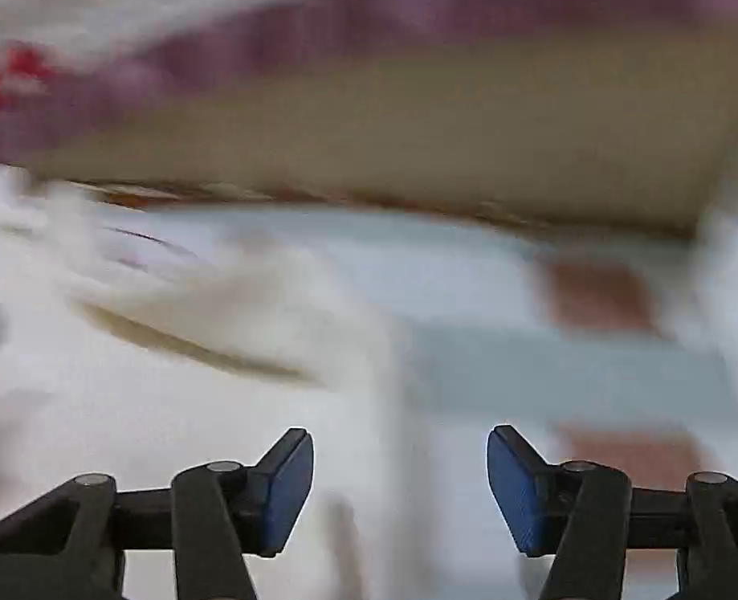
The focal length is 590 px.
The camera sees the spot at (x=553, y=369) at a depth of 280 mm.
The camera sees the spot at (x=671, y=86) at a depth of 325 mm.
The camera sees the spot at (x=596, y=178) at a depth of 379 mm.
